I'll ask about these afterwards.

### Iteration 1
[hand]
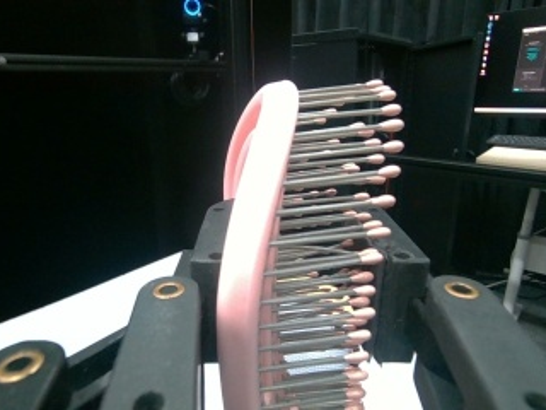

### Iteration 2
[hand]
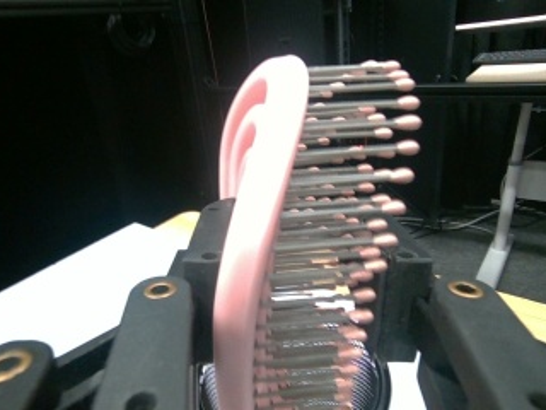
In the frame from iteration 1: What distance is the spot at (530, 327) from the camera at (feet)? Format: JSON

{"answer_ft": 5}

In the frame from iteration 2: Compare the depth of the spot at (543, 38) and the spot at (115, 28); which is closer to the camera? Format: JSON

{"answer": "spot at (115, 28)"}

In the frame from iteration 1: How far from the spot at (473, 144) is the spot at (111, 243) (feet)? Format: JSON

{"answer_ft": 5}

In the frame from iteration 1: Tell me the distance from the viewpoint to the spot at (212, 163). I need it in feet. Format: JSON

{"answer_ft": 5}

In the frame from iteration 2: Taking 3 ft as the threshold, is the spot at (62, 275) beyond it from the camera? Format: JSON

{"answer": false}

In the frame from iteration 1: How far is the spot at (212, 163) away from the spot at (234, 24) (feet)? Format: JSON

{"answer_ft": 2}

